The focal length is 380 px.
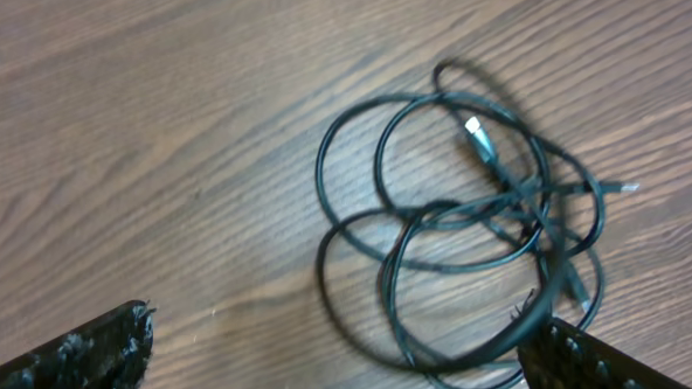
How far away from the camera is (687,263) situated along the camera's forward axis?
9.61 inches

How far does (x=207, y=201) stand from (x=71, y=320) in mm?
114

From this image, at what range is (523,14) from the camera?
27.1 cm

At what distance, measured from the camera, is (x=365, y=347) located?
237 mm

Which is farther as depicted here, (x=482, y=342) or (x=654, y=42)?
(x=654, y=42)

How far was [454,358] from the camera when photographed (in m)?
0.236

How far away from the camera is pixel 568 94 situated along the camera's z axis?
262mm

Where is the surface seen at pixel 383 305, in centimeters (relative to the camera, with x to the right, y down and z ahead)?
(2.4, 7.0, 24.1)

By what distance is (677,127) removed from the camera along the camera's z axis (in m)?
0.258

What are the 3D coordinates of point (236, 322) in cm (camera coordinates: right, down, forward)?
(-6.9, 8.1, 24.0)

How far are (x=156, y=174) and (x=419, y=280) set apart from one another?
18.8cm

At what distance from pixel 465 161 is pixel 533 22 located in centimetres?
11.6

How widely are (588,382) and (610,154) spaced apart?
0.235 metres

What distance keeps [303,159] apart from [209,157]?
6.4 centimetres

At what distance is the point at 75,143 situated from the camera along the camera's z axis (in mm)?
258

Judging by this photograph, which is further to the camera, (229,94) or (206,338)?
(229,94)

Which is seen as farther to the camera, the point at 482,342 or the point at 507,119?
the point at 507,119

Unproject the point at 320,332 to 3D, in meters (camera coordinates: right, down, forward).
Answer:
(-0.016, 0.086, 0.239)

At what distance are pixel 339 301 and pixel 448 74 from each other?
0.562 ft

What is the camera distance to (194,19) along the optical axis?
27.2cm

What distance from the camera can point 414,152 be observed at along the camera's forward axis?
0.840ft
